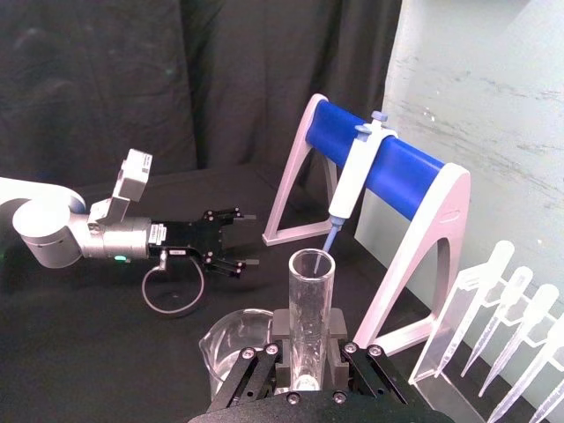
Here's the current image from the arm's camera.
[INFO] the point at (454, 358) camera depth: 48.3cm.
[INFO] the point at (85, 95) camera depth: 70.2cm.
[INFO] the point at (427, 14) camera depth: 76.8cm.
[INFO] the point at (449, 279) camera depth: 42.9cm.
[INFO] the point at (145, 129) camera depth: 78.1cm.
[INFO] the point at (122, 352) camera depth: 44.6cm.
